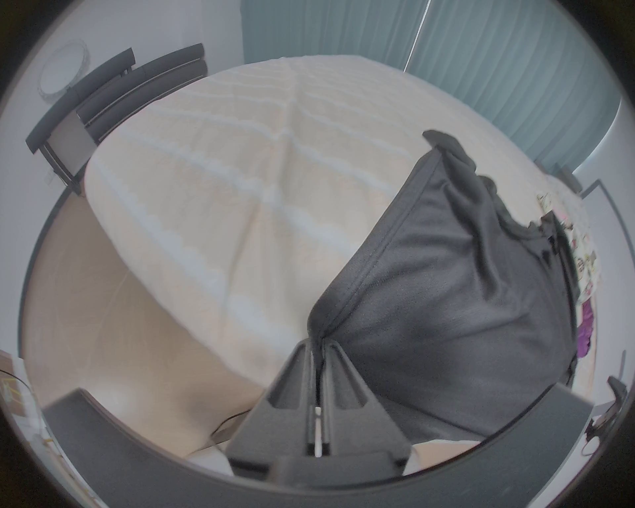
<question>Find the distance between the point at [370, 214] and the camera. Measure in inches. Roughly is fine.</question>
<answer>Around 5 inches.</answer>
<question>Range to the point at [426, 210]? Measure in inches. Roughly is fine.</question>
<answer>The camera is 5 inches from the point at [426, 210].</answer>
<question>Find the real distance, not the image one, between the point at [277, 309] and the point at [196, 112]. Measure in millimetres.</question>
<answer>Estimated: 298 millimetres.</answer>
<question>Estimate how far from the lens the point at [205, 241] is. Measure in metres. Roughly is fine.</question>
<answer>Approximately 0.11 metres.</answer>
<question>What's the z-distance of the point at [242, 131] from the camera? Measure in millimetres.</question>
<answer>The point at [242, 131] sits about 156 millimetres away.</answer>
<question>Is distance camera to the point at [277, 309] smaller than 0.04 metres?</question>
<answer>Nope.</answer>
